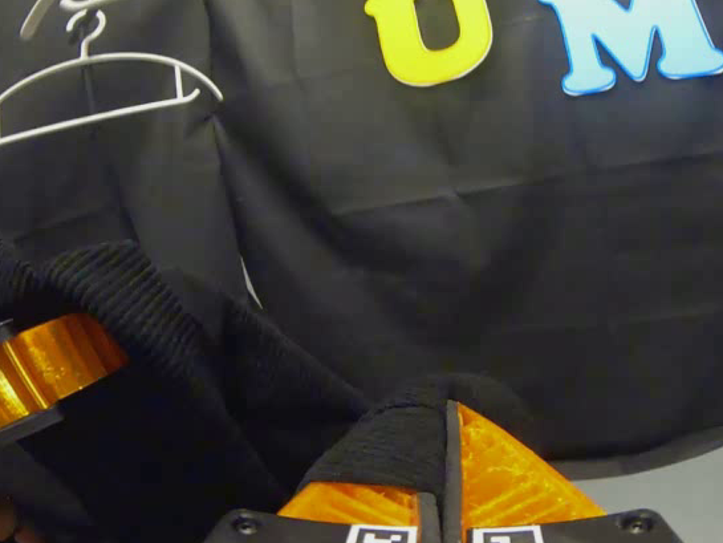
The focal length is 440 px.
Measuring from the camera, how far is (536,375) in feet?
2.841

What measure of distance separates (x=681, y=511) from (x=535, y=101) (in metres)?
1.241

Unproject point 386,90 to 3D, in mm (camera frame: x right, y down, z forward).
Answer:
(42, -440, 844)

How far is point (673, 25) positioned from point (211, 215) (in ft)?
3.762

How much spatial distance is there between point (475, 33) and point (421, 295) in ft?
2.125

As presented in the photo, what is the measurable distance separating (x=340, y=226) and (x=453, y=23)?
573 mm

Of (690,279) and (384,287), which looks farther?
(384,287)

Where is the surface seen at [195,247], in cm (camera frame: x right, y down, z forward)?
(-40.9, -5.6, 98.5)

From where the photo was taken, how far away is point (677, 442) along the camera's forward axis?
0.886 meters

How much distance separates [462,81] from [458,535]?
2.838ft

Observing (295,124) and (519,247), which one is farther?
(295,124)

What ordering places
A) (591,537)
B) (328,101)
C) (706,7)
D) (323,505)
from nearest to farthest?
(591,537) < (323,505) < (706,7) < (328,101)

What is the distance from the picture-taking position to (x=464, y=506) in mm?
84

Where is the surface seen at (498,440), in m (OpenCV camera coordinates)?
(0.038, 0.058, 0.113)

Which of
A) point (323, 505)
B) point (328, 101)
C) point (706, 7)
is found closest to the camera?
point (323, 505)

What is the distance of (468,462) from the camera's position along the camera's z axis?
4.08 inches

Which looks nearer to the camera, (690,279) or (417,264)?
(690,279)

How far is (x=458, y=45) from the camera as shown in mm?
743

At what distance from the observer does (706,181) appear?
57.2 centimetres

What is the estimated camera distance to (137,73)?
2.754ft

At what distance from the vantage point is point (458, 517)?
8.0cm

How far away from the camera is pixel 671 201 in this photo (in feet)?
2.033

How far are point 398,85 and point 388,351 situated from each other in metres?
0.691
